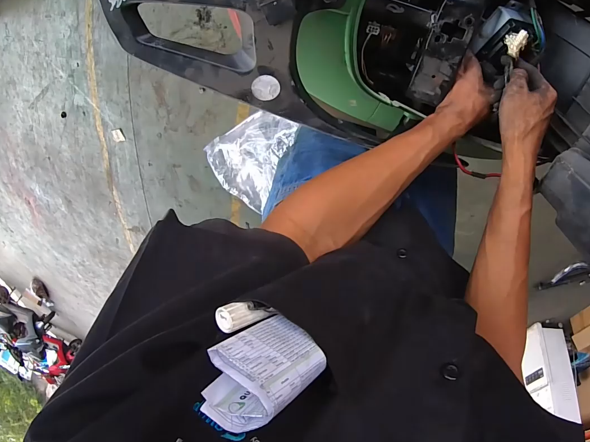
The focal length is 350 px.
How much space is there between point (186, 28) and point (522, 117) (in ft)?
4.002

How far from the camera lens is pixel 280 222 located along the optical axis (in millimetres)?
306

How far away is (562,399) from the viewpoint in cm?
182.1

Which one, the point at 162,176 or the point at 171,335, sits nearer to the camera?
the point at 171,335

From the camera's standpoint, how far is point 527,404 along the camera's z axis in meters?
0.225

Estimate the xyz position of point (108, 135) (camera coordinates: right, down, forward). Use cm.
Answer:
(-98.3, -42.3, 156.2)

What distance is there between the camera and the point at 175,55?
1.065ft

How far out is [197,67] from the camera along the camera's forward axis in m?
0.339

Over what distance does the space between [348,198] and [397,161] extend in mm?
79

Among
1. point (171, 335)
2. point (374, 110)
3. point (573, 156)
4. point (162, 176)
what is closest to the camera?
point (171, 335)

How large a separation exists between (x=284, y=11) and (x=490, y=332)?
39.1 cm

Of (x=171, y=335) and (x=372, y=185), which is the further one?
(x=372, y=185)

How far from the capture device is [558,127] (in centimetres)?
36.1

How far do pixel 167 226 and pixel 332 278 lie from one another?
14.4 cm

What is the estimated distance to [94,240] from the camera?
2394mm

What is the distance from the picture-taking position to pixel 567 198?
295 millimetres

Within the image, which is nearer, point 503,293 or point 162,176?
point 503,293

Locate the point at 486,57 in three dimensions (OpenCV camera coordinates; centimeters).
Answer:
(25.1, -22.9, 38.3)

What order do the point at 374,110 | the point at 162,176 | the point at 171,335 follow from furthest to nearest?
the point at 162,176
the point at 374,110
the point at 171,335

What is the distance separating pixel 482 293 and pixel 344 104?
0.311 m

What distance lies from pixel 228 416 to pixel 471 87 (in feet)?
1.439

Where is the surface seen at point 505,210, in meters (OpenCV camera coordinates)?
(0.228, -0.011, 0.328)

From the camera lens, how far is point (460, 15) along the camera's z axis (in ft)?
1.057
